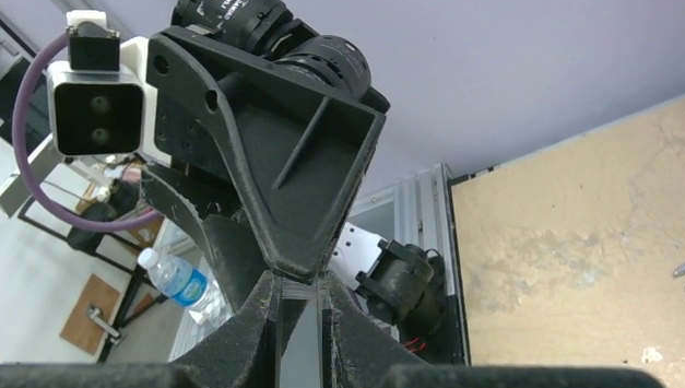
the spot at [392, 180] depth value: 87.4 cm
depth to the spot at [115, 337]: 254.0 cm
deeper object, the spot at [281, 196] vs the spot at [164, 91]: The spot at [164, 91]
